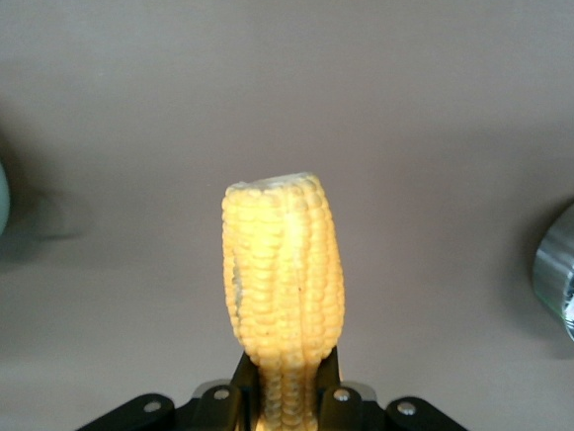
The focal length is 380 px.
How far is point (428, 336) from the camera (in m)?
0.580
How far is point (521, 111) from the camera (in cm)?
45.0
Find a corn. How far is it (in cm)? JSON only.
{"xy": [284, 288], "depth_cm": 12.4}
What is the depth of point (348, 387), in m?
0.121
